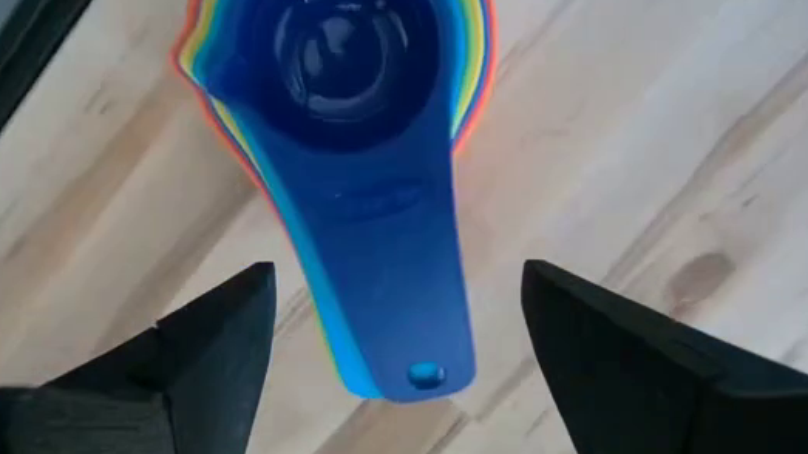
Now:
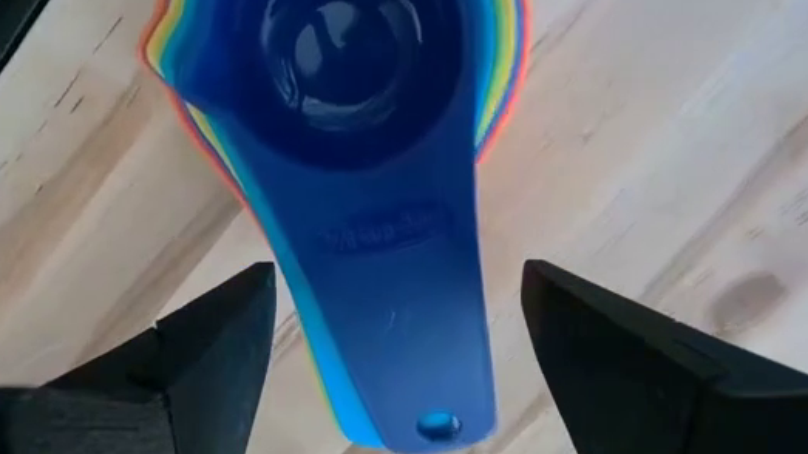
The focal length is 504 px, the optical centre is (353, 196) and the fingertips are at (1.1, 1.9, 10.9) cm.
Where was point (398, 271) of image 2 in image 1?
[388, 237]
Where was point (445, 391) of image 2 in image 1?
[431, 344]
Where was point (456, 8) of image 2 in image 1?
[433, 19]
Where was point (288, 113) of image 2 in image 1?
[297, 108]
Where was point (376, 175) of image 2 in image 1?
[368, 157]
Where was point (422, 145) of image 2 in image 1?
[404, 135]
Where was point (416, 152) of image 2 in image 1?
[399, 140]
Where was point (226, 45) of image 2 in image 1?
[247, 51]
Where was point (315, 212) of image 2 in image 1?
[319, 187]
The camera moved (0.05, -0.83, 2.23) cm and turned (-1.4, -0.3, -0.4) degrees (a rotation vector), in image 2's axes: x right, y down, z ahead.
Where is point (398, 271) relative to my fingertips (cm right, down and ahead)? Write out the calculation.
Match in image 1: (388, 237)
Lens distortion: small
With the camera's turn undone = (388, 237) rotated by (1.4, 0.3, 0.4) degrees = (390, 225)
Parallax in y = 225 − 271 = -46 px
Pixels from centre = 225 − 196 = 29 px
Depth = (focal length × move down − pixels from centre × move ahead) ÷ parallax = (504 × (-0.83) − 29 × 2.23) ÷ (-46) = (-418.32 − 64.67) ÷ (-46) = -482.99 ÷ (-46) = 10.5 cm
Right of the camera = (x − centre x) × depth ÷ focal length = (398 − 353) × 10.5 ÷ 504 = 0.9 cm
Down from the camera = (y − centre y) × depth ÷ focal length = (271 − 196) × 10.5 ÷ 504 = 1.6 cm
Offset = (right, down, depth) − fingertips = (0.9, 1.6, 10.5) − (1.1, 1.9, 10.9) = (-0.2, -0.3, -0.4) cm
Would closing now pinch that exact spot? yes
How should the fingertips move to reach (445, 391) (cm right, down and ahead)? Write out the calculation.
Match in image 1: (431, 344)
Lens distortion: small
With the camera's turn undone = (431, 344) rotated by (1.4, 0.3, 0.4) degrees = (432, 331)
Parallax in y = 331 − 391 = -60 px
Pixels from centre = 331 − 196 = 135 px
Depth = (focal length × move down − pixels from centre × move ahead) ÷ parallax = (504 × (-0.83) − 135 × 2.23) ÷ (-60) = (-418.32 − 301.05) ÷ (-60) = -719.37 ÷ (-60) = 12.0 cm
Right of the camera = (x − centre x) × depth ÷ focal length = (445 − 353) × 12.0 ÷ 504 = 2.2 cm
Down from the camera = (y − centre y) × depth ÷ focal length = (391 − 196) × 12.0 ÷ 504 = 4.6 cm
Offset = (right, down, depth) − fingertips = (2.2, 4.6, 12.0) − (1.1, 1.9, 10.9) = (1.1, 2.7, 1.1) cm
Would closing now pinch that exact spot? no
